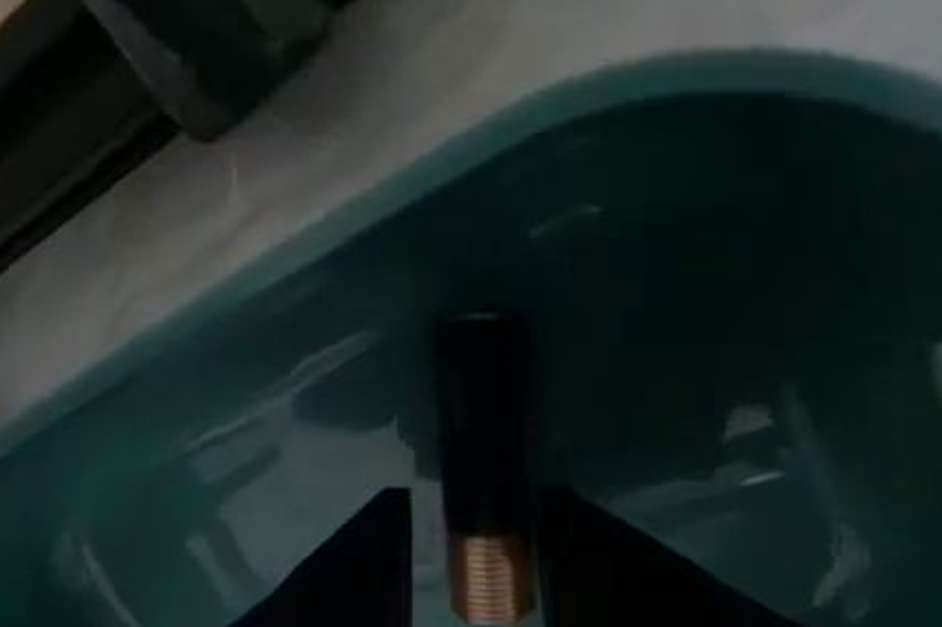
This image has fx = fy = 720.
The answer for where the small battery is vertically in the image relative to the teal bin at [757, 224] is down.
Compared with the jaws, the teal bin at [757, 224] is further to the right in the image.
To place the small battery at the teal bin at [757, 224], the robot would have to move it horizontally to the right in the image.
